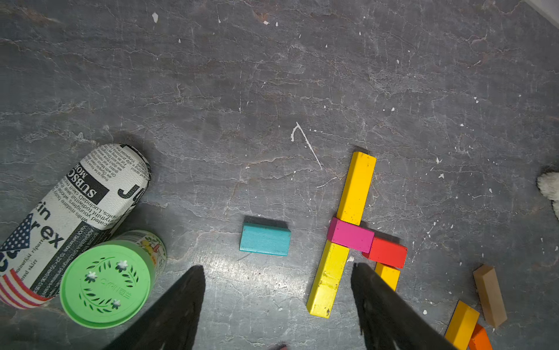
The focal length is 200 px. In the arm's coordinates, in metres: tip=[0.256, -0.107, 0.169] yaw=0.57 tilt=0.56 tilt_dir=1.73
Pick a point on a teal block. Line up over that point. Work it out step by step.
Teal block: at (265, 239)
Going straight down, the gripper lands at: (248, 216)
Gap right in the image ≈ 0.018 m
Gap up in the image ≈ -0.024 m
Image right, in the arm's axes = (cos(yaw), sin(yaw)) = (cos(0.57), sin(0.57)) = (0.842, 0.540)
Image up, in the arm's axes = (-sin(yaw), cos(yaw)) = (-0.540, 0.842)
Move = gap right · image right + gap up · image up = 0.018 · (0.842, 0.540) + (-0.024) · (-0.540, 0.842) = (0.028, -0.010) m
Target = tip + move = (0.256, -0.107) + (0.028, -0.010) = (0.284, -0.117) m
Length of the move = √(0.028² + (-0.010)²) = 0.030 m
Lined up before the move (within 0.02 m)? 0.030 ≥ 0.02, so no
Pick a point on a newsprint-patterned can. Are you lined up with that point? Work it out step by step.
Newsprint-patterned can: at (75, 212)
Going straight down, the gripper lands at: (248, 216)
Gap right in the image ≈ -0.158 m
Gap up in the image ≈ 0.016 m
Image right, in the arm's axes = (cos(yaw), sin(yaw)) = (cos(0.57), sin(0.57)) = (0.842, 0.540)
Image up, in the arm's axes = (-sin(yaw), cos(yaw)) = (-0.540, 0.842)
Move = gap right · image right + gap up · image up = -0.158 · (0.842, 0.540) + 0.016 · (-0.540, 0.842) = (-0.142, -0.072) m
Target = tip + move = (0.256, -0.107) + (-0.142, -0.072) = (0.114, -0.179) m
Length of the move = √((-0.142)² + (-0.072)²) = 0.159 m
Lined up (within 0.02 m)? 0.159 ≥ 0.02, so no
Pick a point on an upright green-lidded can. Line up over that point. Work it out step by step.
Upright green-lidded can: at (106, 283)
Going straight down, the gripper lands at: (248, 216)
Gap right in the image ≈ -0.129 m
Gap up in the image ≈ -0.041 m
Image right, in the arm's axes = (cos(yaw), sin(yaw)) = (cos(0.57), sin(0.57)) = (0.842, 0.540)
Image up, in the arm's axes = (-sin(yaw), cos(yaw)) = (-0.540, 0.842)
Move = gap right · image right + gap up · image up = -0.129 · (0.842, 0.540) + (-0.041) · (-0.540, 0.842) = (-0.086, -0.104) m
Target = tip + move = (0.256, -0.107) + (-0.086, -0.104) = (0.170, -0.211) m
Length of the move = √((-0.086)² + (-0.104)²) = 0.135 m
Lined up before the move (within 0.02 m)? 0.135 ≥ 0.02, so no
